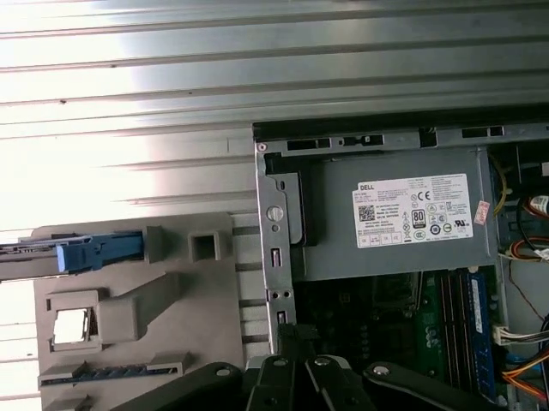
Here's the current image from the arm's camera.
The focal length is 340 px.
What's the range from the camera to point (46, 116)? Answer in a sentence.
The distance between the lens and point (46, 116) is 14.9 inches.
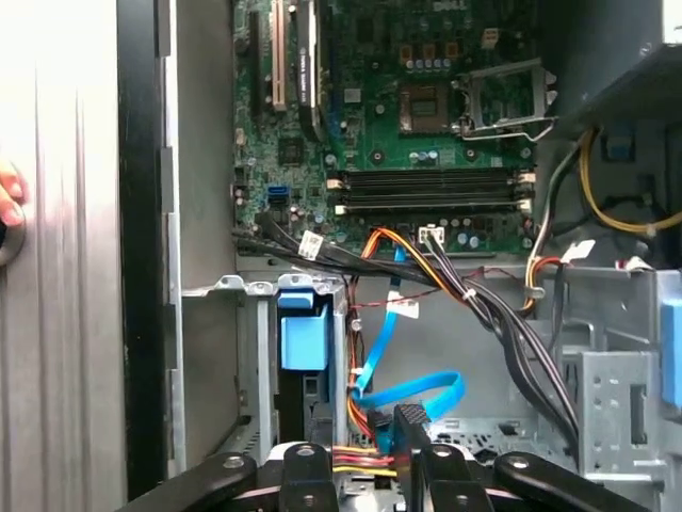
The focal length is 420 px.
What's the range from the camera to point (668, 105)? Answer in a sentence.
The distance between the lens and point (668, 105) is 10.6 inches.
